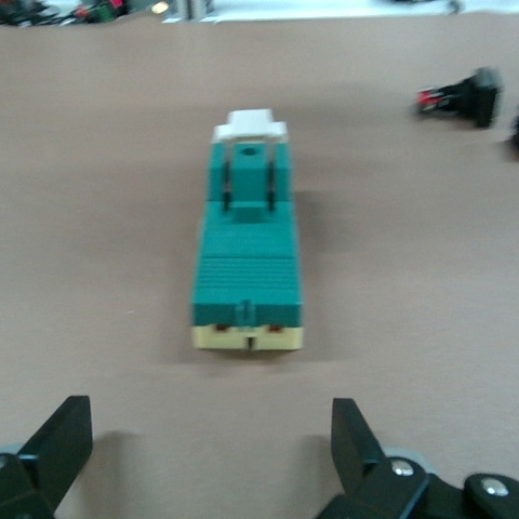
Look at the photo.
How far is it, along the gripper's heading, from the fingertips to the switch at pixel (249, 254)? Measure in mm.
22 millimetres.
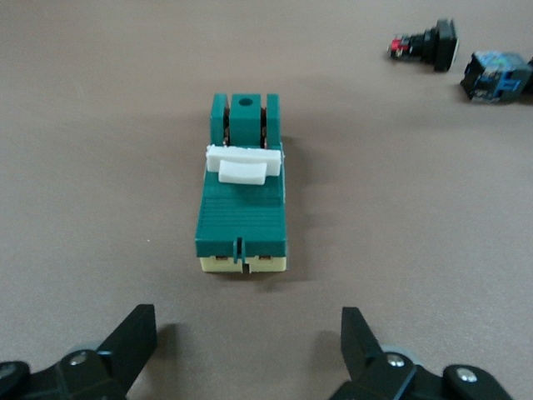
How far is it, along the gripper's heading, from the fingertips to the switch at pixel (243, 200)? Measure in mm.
7 millimetres.
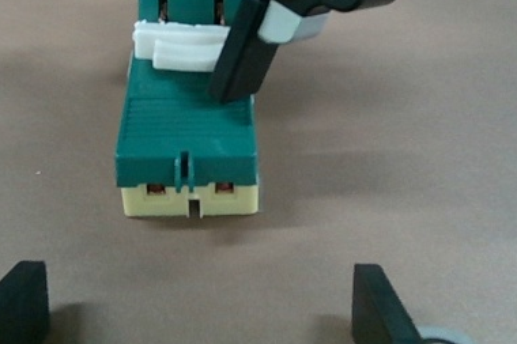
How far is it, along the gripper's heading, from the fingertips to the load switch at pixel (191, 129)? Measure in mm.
7 millimetres.
